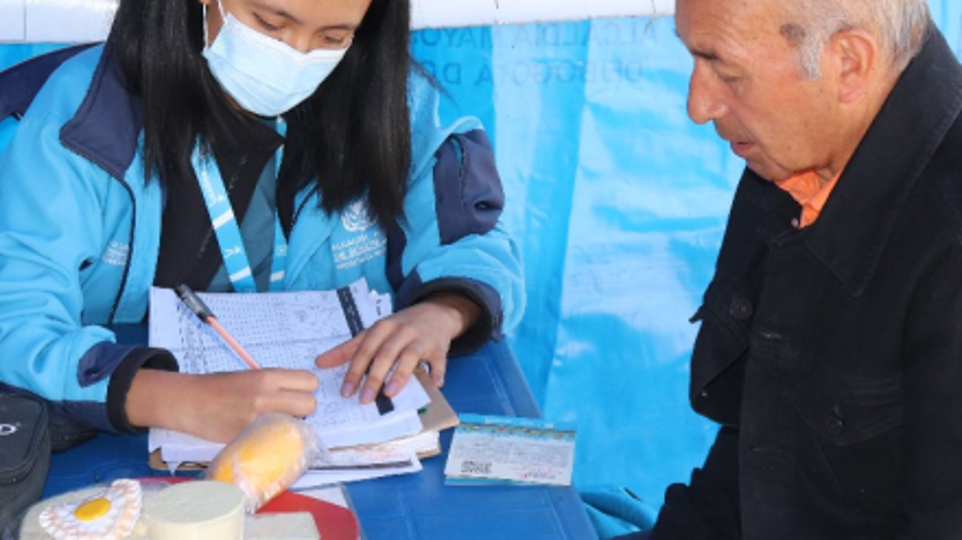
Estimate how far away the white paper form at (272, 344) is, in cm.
176.1
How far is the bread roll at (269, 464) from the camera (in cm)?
140.5
